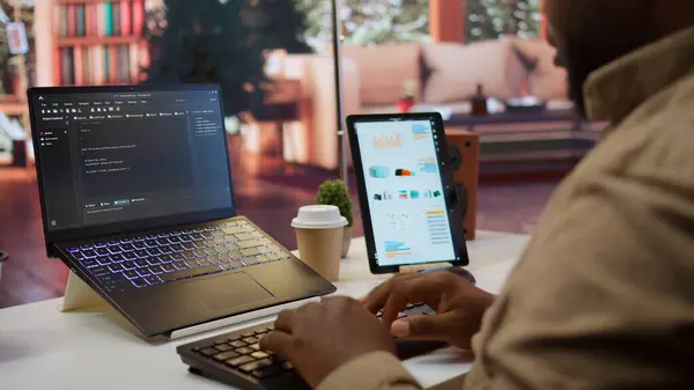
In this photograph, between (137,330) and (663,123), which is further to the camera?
(137,330)

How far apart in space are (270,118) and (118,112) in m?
5.08

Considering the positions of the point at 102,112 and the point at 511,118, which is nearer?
the point at 102,112

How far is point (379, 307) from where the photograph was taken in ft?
3.36

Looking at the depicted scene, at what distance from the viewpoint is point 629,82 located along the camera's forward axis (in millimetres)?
539

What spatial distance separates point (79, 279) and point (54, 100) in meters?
0.27

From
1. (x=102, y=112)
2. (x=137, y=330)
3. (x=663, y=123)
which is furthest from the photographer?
(x=102, y=112)

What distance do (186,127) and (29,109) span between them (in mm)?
259

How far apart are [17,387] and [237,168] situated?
5.34 metres

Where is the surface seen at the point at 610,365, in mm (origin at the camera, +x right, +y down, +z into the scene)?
(150, 97, 446)

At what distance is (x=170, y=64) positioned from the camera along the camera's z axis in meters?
5.71

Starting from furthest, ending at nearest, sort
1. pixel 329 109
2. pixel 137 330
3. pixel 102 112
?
1. pixel 329 109
2. pixel 102 112
3. pixel 137 330

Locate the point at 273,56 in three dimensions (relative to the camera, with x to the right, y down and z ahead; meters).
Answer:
(-0.60, -1.13, 6.36)

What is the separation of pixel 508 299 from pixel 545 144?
21.4 ft

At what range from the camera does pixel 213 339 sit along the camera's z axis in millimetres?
935

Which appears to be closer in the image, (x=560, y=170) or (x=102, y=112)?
(x=102, y=112)

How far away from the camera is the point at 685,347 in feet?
1.44

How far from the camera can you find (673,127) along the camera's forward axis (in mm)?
464

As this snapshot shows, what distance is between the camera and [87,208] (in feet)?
3.91

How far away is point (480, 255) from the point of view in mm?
1558

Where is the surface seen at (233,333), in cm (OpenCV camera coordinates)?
(-14, 17, 96)

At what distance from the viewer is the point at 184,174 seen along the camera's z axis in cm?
131

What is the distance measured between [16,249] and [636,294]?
423 centimetres
